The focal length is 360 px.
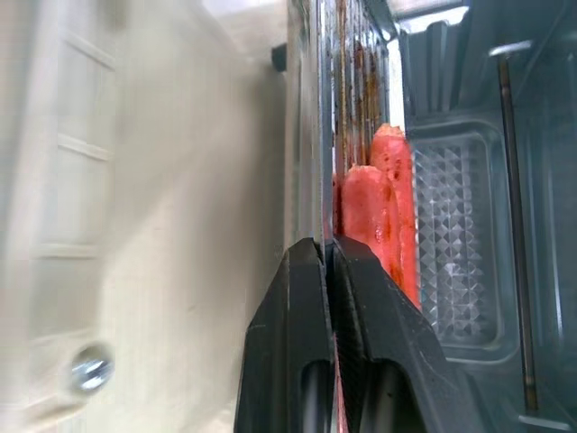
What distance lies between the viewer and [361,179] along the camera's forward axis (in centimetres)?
10.1

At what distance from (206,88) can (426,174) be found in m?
0.183

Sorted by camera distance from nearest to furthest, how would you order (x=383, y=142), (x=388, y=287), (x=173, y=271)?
(x=388, y=287)
(x=383, y=142)
(x=173, y=271)

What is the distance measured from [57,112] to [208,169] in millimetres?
103

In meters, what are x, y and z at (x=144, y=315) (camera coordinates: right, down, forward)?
(-0.068, 0.048, 0.173)

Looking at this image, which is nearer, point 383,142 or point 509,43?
point 383,142

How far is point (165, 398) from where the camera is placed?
7.07 inches

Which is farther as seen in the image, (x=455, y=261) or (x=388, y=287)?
(x=455, y=261)

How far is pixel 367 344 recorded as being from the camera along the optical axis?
60mm

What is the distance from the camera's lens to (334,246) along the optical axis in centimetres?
8.8

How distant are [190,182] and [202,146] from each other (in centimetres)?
2.8

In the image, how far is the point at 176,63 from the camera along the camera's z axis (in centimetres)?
21.6

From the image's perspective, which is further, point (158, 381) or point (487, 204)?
point (487, 204)

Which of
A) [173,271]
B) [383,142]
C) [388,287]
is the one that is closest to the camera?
[388,287]

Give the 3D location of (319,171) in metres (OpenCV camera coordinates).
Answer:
(0.010, -0.012, 0.097)

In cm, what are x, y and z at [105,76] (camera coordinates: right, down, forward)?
(-8.3, -6.5, 16.3)

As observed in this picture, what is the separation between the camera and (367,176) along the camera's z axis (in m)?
0.100

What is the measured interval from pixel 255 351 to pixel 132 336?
125mm

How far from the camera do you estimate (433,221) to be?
28.2 cm

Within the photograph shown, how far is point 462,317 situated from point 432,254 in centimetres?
5.0

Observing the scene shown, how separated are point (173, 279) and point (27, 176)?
0.091 metres

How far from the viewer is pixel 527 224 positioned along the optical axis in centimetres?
25.5

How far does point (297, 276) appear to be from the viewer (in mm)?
76
